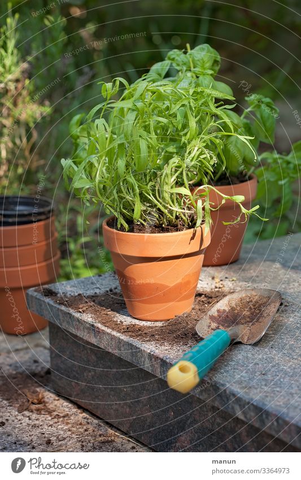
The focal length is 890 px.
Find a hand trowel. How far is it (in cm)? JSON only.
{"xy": [223, 332], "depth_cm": 111.2}
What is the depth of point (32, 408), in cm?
135.8
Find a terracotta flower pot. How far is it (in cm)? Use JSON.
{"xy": [157, 269], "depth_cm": 120.4}
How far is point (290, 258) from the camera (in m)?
1.473
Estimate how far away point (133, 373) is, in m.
1.238
